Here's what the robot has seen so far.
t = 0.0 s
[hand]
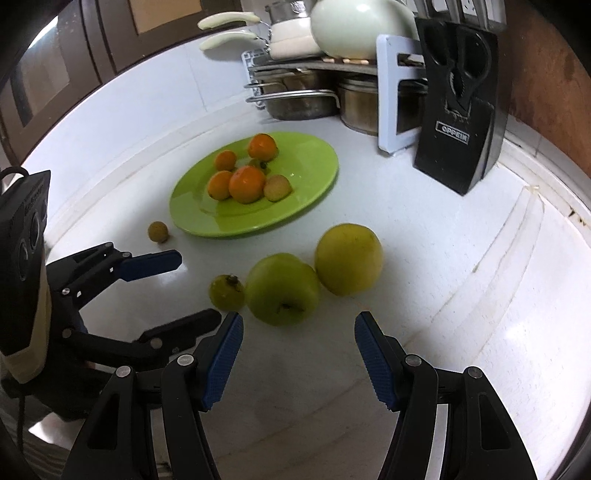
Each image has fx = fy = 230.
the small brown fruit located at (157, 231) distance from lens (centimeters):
22.9
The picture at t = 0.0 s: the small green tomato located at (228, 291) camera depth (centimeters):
16.0
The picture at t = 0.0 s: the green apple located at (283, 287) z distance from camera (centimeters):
13.2
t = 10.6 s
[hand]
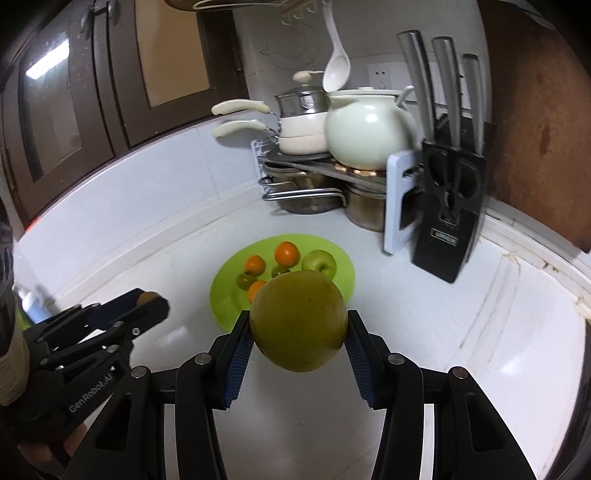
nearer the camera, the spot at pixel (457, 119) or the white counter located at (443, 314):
spot at pixel (457, 119)
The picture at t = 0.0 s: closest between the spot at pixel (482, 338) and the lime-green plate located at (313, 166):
spot at pixel (482, 338)
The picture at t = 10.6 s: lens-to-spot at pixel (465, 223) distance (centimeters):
23.9
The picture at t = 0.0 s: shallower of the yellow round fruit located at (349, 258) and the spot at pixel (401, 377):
spot at pixel (401, 377)
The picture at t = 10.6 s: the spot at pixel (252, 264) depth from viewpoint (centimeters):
35.6
